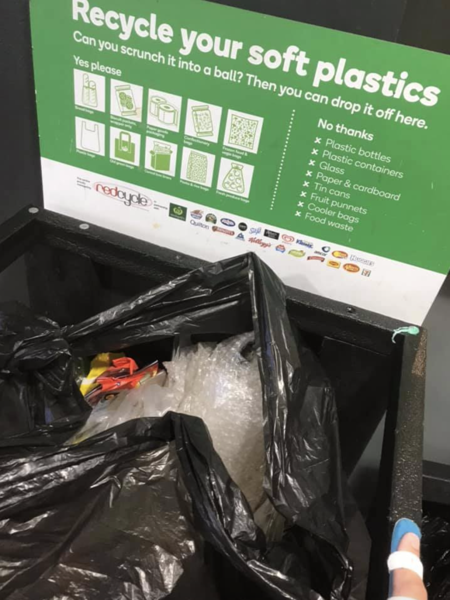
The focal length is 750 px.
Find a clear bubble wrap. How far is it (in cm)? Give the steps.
Position in the image: (209, 401)
Endpoints: (121, 393), (262, 424)
Size in pixels = sqrt((262 - 121)^2 + (424 - 393)^2) = 144 px
True size ≈ 19.0 cm
Distance = focal length * true size / size in pixels = 750 * 19.0 / 144 = 99.0 cm
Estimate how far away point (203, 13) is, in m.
0.86
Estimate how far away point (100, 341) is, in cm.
100.0
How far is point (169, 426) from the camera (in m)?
0.90
